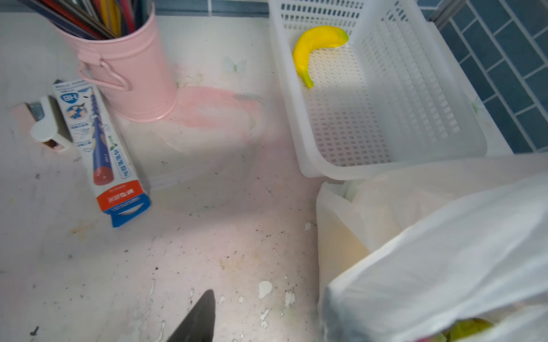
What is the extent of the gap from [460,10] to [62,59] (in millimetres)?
929

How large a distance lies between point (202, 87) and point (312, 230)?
28.1cm

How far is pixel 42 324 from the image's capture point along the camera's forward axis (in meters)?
0.200

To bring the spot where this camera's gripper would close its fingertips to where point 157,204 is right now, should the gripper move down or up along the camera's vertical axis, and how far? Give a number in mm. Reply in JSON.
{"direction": "up", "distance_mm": 29}

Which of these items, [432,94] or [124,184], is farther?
[432,94]

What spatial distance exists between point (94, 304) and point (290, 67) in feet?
1.103

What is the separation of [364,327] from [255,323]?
160 mm

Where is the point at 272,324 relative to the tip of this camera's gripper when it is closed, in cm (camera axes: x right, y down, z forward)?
(0.8, 11.0, 14.7)

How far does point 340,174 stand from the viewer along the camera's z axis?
20.0 cm

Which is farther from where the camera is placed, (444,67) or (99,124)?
(444,67)

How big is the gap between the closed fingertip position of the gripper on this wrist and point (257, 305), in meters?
0.175

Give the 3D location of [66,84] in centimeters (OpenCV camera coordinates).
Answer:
(-26.9, -12.9, 25.8)

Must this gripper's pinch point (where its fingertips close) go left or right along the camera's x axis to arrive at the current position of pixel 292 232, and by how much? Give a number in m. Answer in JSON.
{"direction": "right", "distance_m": 0.038}

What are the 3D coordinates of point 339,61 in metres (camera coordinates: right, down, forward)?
(0.150, -0.242, 0.396)

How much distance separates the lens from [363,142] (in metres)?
0.348

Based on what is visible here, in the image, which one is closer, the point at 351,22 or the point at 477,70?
the point at 351,22

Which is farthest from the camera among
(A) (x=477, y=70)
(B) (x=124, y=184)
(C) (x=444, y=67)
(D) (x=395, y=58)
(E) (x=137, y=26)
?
(A) (x=477, y=70)

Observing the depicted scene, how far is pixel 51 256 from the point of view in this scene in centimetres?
21.7

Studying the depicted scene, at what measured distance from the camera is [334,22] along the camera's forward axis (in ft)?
1.252

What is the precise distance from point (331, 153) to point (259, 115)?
0.449 ft

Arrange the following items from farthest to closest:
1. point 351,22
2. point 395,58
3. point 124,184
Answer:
point 351,22 > point 395,58 > point 124,184

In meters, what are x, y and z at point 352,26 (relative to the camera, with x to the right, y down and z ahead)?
(0.176, -0.308, 0.394)

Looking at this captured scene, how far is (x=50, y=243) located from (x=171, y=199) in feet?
0.438

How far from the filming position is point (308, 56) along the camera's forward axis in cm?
34.7

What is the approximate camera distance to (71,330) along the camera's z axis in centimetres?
20.3

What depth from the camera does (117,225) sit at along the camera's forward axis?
23.4 cm

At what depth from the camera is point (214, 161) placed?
288 millimetres
